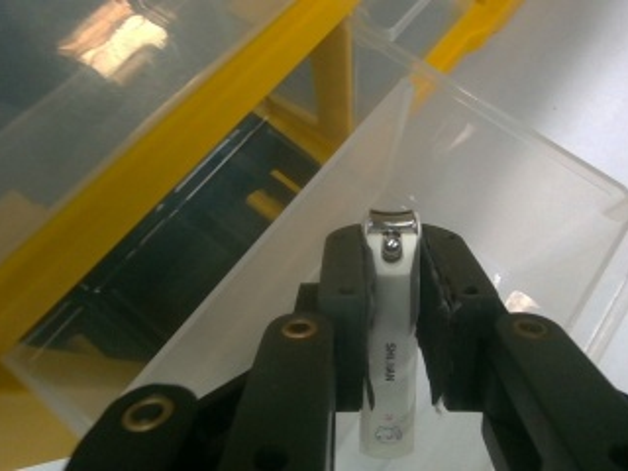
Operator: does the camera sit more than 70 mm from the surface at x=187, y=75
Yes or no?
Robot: Yes
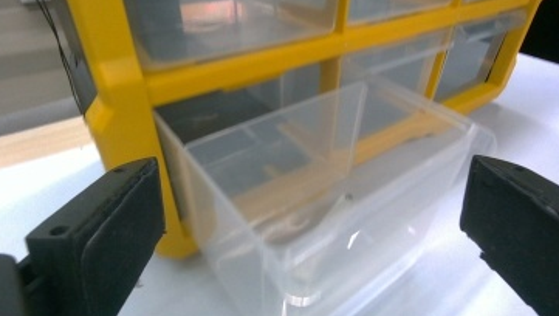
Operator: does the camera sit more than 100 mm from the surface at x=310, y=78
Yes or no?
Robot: Yes
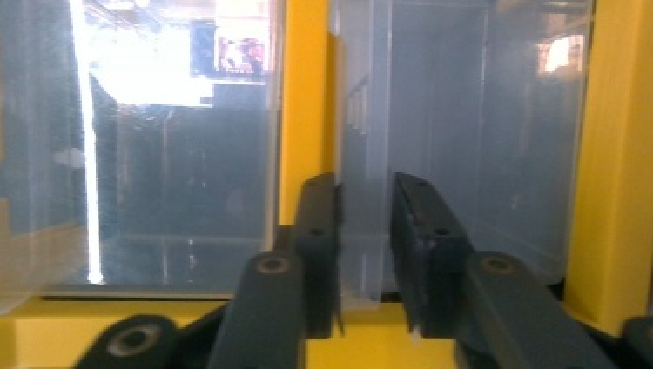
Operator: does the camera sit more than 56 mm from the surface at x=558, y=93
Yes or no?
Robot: Yes
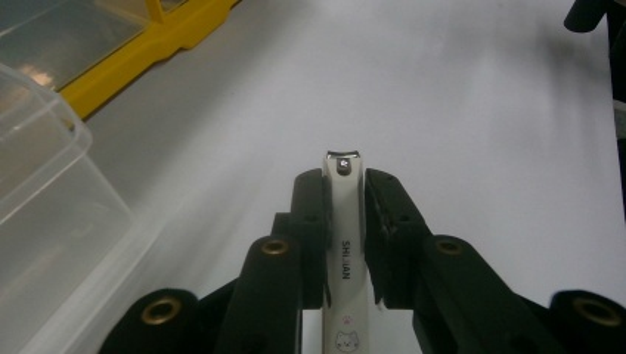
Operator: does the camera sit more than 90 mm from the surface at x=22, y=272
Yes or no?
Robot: Yes
